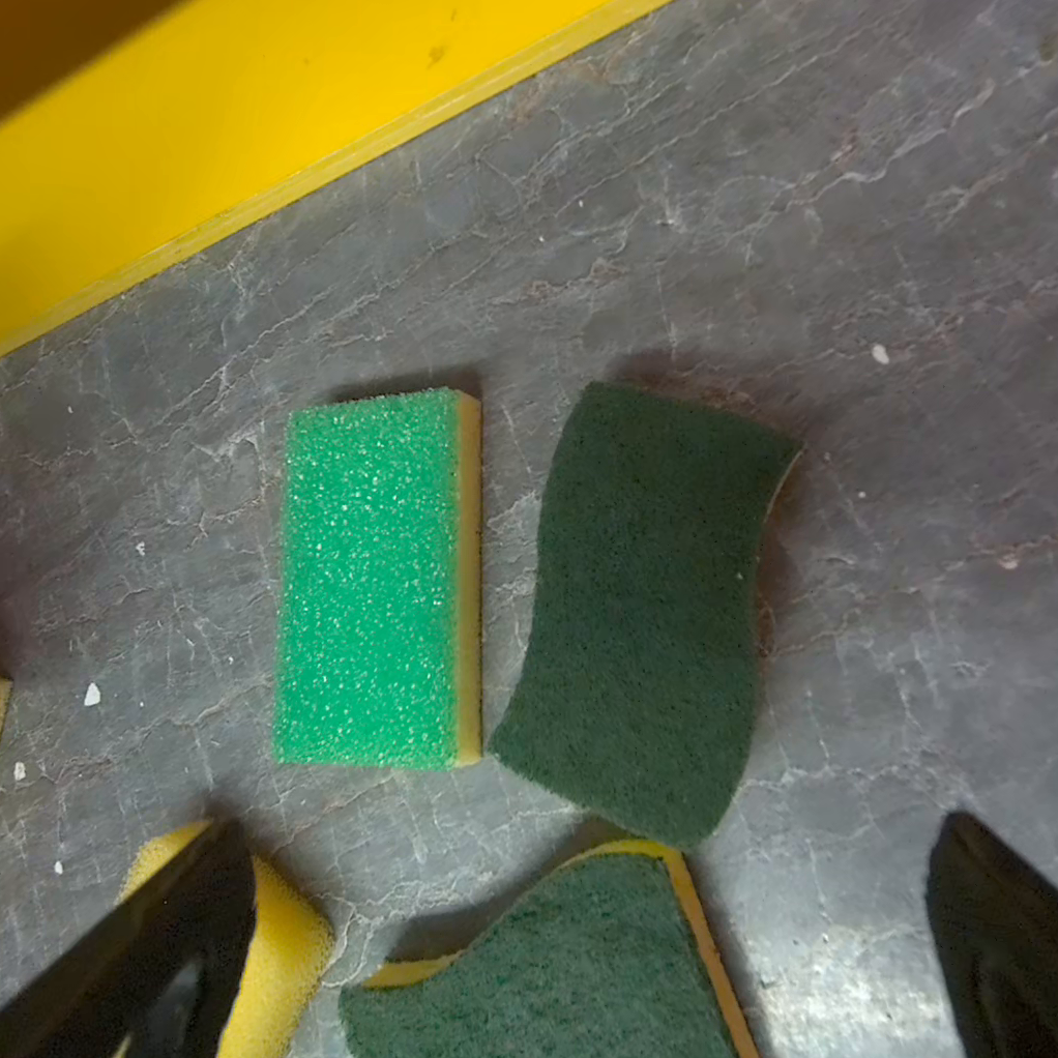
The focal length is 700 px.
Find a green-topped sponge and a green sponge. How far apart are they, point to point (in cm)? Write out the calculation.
Green-topped sponge: pixel (583, 1002), depth ≈ 18.6 cm
Green sponge: pixel (624, 726), depth ≈ 19.1 cm
Difference across the image ≈ 6.8 cm
Depth difference = 19.1 − 18.6 = 0.5 cm
Distance = √(difference across the image² + depth difference²) = √(6.8² + 0.5²) = 6.8 cm
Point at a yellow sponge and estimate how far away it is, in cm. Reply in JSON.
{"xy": [293, 933], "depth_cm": 22.5}
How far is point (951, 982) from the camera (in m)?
0.09
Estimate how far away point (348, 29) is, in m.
0.28
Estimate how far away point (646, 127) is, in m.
0.25
